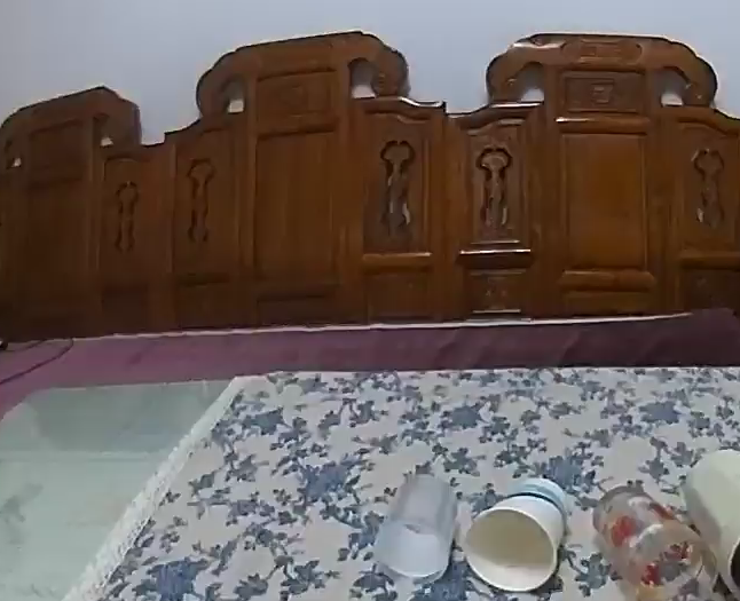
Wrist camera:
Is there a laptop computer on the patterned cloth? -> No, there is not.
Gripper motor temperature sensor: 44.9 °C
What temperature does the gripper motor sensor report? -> The gripper motor sensor reports a temperature of 44.9 °C.
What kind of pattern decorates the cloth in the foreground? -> A blue floral pattern.
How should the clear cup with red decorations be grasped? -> Gently, around its sides.
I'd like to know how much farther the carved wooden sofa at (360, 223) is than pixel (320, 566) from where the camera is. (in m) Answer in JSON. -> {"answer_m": 1.08}
